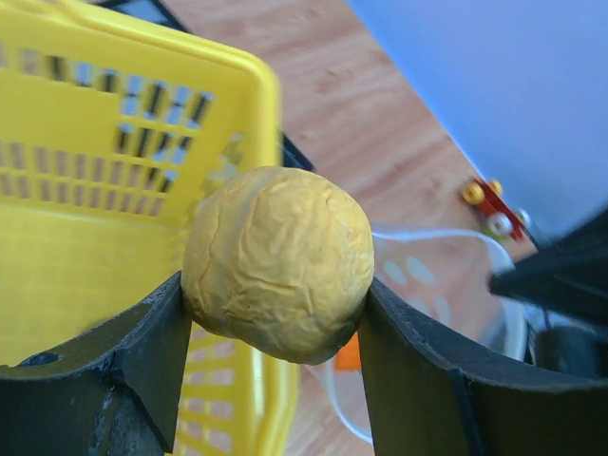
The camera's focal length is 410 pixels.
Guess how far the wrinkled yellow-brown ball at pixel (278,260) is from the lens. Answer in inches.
4.2
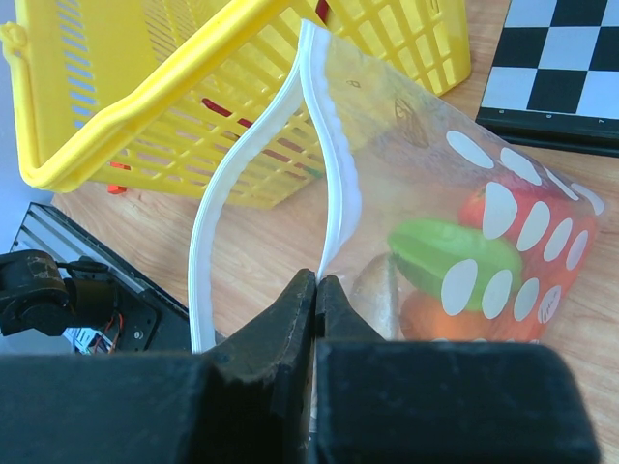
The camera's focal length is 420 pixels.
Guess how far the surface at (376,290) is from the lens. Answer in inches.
6.1
